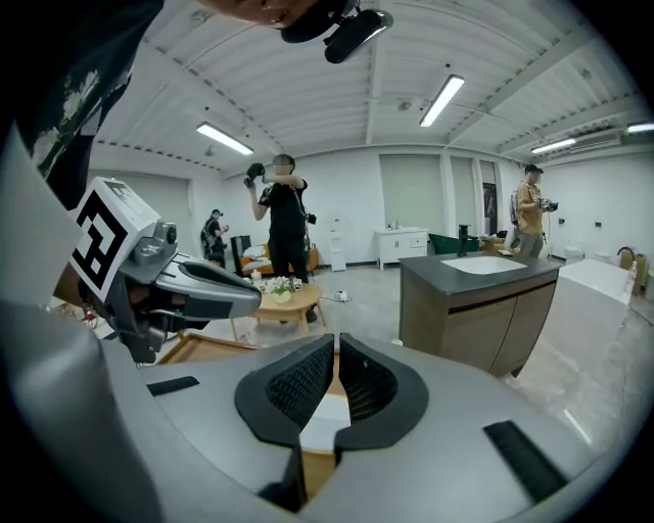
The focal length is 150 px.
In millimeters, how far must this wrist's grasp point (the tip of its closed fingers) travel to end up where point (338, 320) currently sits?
1547

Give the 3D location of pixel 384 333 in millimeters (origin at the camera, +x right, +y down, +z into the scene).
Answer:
(436, 655, 1268)

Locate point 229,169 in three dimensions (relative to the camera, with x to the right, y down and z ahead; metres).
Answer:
(-2.624, -2.256, 3.026)

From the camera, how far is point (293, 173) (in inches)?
120.17

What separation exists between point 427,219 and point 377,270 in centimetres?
167.8

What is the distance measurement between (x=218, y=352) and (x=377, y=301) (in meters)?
1.738

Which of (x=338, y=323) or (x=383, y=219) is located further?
(x=383, y=219)

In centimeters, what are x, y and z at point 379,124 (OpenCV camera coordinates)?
(78.4, -244.8, 217.2)

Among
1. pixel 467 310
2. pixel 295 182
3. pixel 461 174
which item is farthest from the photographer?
pixel 461 174

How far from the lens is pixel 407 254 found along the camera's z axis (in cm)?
284.6

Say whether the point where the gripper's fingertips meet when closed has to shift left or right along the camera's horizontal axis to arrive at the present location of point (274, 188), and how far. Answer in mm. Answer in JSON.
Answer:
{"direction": "left", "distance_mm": 538}

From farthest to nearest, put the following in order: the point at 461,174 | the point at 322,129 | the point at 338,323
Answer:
the point at 461,174
the point at 322,129
the point at 338,323

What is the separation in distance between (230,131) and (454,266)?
3.338 meters

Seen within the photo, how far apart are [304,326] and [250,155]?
369.4 cm

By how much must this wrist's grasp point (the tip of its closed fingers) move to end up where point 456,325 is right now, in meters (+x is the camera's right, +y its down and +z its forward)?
(0.403, 0.162, 0.303)

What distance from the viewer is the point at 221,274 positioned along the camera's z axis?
0.145 m

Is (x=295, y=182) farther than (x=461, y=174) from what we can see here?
No

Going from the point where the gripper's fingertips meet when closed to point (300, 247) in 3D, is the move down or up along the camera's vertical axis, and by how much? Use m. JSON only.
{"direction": "up", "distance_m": 0.172}

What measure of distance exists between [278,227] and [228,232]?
3.030 metres

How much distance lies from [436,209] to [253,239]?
438.5 centimetres

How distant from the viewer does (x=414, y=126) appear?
7.016 feet

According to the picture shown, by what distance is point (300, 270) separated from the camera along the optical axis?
1459 millimetres

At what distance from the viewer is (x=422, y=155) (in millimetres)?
2790

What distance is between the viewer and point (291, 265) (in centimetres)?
145.9

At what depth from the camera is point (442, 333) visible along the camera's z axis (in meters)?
0.419

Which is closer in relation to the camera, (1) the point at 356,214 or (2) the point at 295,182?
(2) the point at 295,182

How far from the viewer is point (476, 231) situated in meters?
3.015
